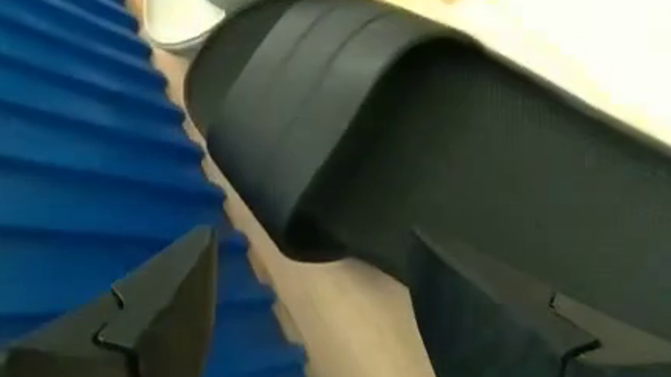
farther one between the point at (173, 313) and the point at (528, 44):
point at (528, 44)
viewer distance to the point at (467, 223) (centimeters):
18
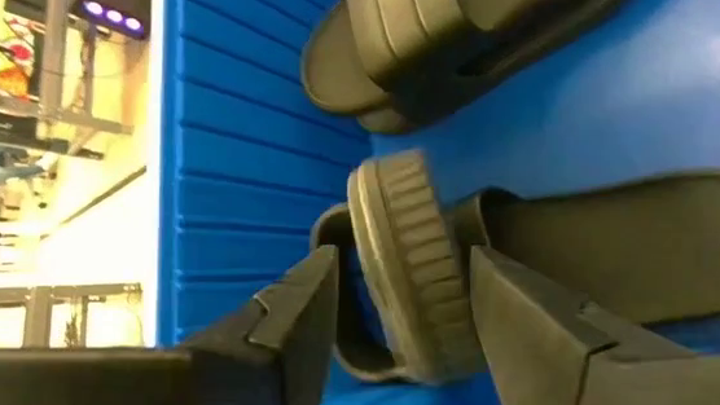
farther one between the point at (459, 123) and the point at (312, 331):
point at (459, 123)
viewer distance to the point at (79, 43) (centimeters):
310
